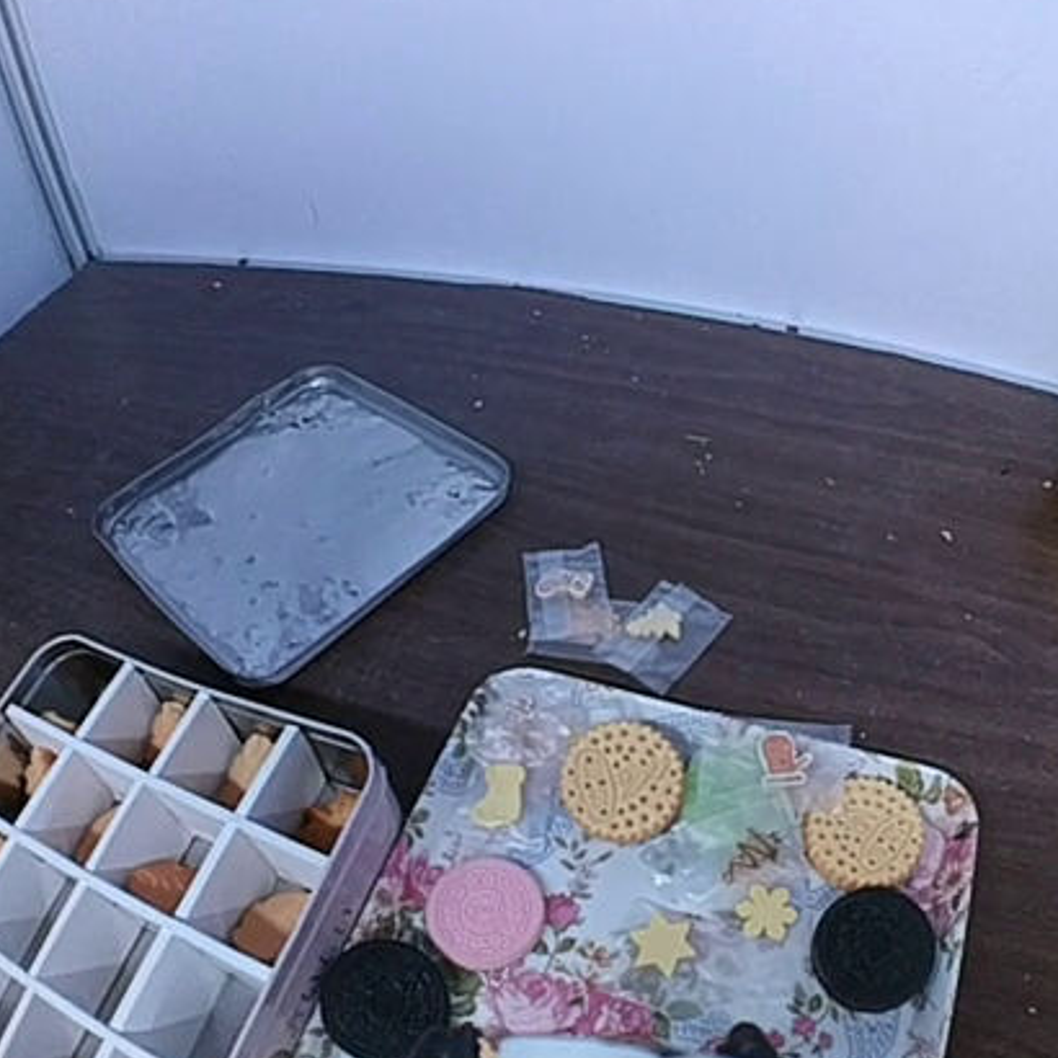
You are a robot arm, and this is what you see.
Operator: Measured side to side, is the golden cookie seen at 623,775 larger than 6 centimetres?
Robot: No.
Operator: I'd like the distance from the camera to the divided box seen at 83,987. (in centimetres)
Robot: ~26.5 centimetres.
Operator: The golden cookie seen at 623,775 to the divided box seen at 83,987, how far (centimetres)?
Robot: ~22.3 centimetres.
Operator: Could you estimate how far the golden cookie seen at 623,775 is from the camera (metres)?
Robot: ~0.329 metres.
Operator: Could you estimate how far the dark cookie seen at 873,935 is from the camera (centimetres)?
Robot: ~28.6 centimetres.
